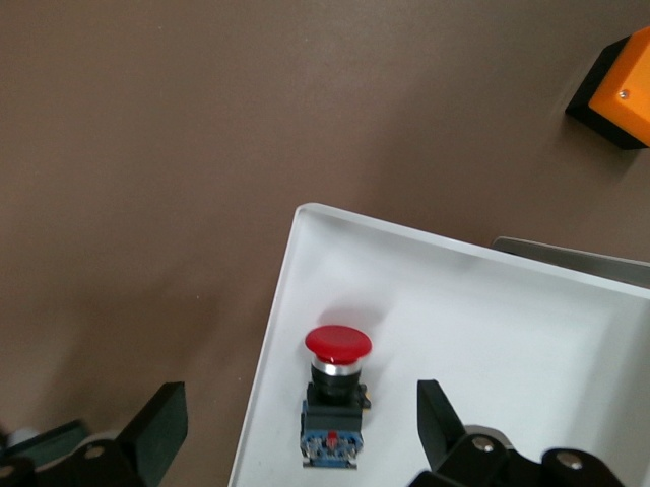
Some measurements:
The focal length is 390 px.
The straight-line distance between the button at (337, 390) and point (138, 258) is 0.251 m.
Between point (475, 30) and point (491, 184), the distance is 0.143 m.
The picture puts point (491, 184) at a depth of 0.384 m.
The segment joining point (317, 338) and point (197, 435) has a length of 0.264 m.
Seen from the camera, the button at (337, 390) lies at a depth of 0.224 m.
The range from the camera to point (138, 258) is 0.376 m.
